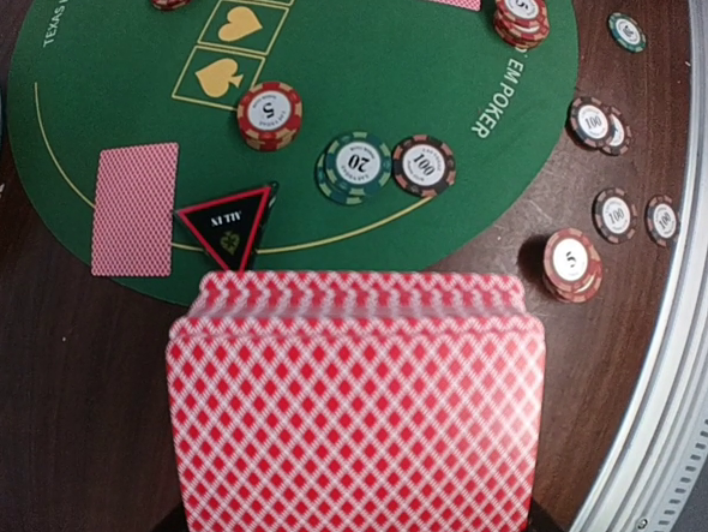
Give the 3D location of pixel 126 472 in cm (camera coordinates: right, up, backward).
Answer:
(-16.6, -14.8, -23.5)

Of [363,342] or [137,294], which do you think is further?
[137,294]

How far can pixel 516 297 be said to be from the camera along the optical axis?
7.1 cm

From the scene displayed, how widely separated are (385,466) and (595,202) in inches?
10.25

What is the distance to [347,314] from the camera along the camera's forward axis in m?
0.063

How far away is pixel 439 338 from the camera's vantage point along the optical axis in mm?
61

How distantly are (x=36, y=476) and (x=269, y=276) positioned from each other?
0.343 metres

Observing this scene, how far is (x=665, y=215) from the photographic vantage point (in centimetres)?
24.7

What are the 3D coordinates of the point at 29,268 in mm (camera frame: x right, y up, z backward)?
(-247, 1, -239)

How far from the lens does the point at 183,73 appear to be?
9.60 inches

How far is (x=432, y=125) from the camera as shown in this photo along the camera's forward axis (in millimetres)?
246

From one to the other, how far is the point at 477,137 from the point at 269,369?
230 mm

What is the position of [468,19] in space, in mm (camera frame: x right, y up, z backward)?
(83, 180, -249)

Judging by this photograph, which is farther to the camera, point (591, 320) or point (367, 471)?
point (591, 320)

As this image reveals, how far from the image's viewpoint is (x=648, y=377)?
245 millimetres

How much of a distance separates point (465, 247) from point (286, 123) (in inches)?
5.25

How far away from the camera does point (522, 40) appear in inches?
9.44

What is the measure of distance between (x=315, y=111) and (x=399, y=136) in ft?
0.182

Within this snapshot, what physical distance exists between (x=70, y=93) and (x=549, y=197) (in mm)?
362

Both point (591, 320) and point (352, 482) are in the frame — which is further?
point (591, 320)

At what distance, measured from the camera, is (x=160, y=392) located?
0.782ft
